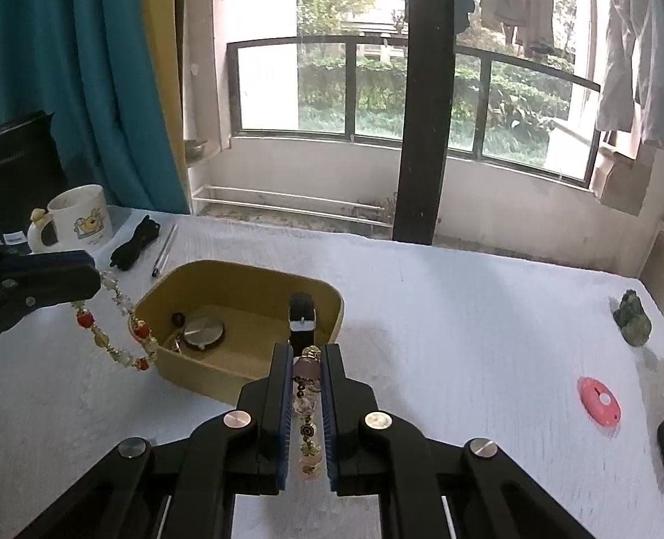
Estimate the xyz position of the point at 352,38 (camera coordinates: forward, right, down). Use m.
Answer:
(1.527, 0.136, -1.243)

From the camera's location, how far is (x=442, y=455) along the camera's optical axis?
7.0 centimetres

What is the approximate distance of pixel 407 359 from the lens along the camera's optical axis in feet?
0.923

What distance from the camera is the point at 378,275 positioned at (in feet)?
1.257

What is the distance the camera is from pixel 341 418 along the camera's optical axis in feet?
0.268

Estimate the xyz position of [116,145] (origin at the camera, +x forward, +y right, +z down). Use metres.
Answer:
(0.429, -0.333, -0.196)

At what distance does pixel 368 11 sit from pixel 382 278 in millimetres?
1727

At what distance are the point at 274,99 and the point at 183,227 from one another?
165.6 centimetres

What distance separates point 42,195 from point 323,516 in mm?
567

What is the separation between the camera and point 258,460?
0.221 feet

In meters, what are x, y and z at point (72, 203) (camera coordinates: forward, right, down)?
(0.419, -0.410, -0.106)

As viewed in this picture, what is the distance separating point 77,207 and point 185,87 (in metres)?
1.765

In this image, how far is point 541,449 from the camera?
0.642 ft

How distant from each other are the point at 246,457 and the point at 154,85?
0.487 m

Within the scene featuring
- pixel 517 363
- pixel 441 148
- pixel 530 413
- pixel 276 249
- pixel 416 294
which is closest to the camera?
pixel 530 413

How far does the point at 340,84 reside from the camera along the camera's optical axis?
1.700 metres

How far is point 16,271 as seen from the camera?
96 millimetres

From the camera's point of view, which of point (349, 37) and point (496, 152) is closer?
point (349, 37)

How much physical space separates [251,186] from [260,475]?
2126 millimetres

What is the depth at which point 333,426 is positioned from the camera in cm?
7.9

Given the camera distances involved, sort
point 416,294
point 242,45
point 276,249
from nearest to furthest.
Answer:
point 416,294 < point 276,249 < point 242,45

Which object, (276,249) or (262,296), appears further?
(276,249)
